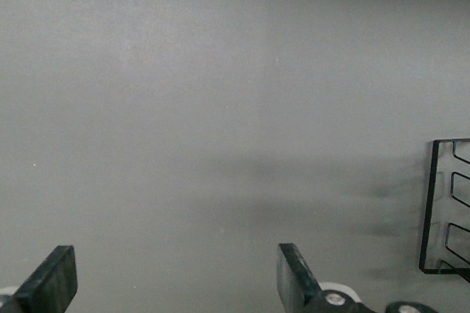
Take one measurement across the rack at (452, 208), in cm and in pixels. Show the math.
Physical size ≈ 23.0 cm
Edge pixels: (450, 139), (450, 274)
Apparent size = 274 - 139 = 135 px
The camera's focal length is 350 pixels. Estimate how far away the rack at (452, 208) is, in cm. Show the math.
Distance = focal length × physical size / apparent size = 350 × 23.0 / 135 = 59.6 cm
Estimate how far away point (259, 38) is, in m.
0.52
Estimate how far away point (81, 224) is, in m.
0.58
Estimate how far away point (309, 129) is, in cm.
54.7
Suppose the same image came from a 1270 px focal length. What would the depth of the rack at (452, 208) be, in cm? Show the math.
Distance = focal length × physical size / apparent size = 1270 × 23.0 / 135 = 216.4 cm
